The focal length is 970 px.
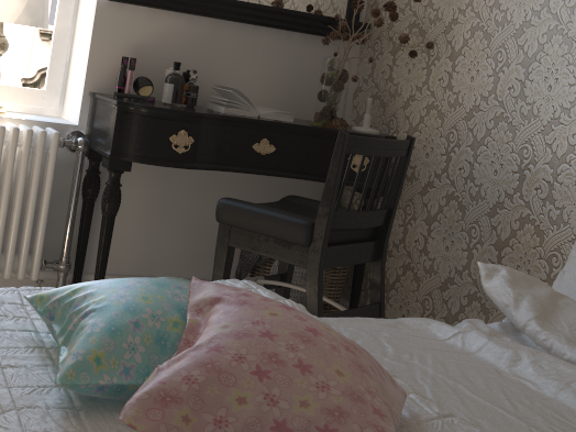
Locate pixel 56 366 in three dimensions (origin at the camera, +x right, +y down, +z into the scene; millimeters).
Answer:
(-356, 230, 1523)

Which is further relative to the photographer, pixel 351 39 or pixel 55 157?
pixel 351 39

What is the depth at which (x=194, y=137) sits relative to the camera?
324 centimetres

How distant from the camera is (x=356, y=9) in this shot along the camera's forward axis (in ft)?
11.6

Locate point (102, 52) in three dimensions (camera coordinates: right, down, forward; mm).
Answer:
(-674, -589, 3466)

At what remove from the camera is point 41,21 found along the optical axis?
3310 mm

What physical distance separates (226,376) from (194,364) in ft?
0.15

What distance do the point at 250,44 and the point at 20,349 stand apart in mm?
2339

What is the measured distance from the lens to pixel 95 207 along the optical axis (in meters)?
3.58

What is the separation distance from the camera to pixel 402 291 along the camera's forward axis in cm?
361

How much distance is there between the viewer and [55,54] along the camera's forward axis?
3.63 metres

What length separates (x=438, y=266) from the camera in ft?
11.3

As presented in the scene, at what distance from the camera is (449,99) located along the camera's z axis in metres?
3.42

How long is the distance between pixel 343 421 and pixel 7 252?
2313 millimetres

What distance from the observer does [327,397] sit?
126 cm

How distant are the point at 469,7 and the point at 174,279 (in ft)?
6.77

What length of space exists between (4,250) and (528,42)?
187cm

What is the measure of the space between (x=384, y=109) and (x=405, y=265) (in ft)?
1.98

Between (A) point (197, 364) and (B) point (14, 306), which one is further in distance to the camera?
(B) point (14, 306)

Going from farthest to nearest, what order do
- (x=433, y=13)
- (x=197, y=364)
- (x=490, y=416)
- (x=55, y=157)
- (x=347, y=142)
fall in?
(x=433, y=13) > (x=55, y=157) > (x=347, y=142) > (x=490, y=416) > (x=197, y=364)

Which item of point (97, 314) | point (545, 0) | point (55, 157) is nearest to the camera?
point (97, 314)

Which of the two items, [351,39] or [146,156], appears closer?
[146,156]

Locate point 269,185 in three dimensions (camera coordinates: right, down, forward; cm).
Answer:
(-7, -12, 389)
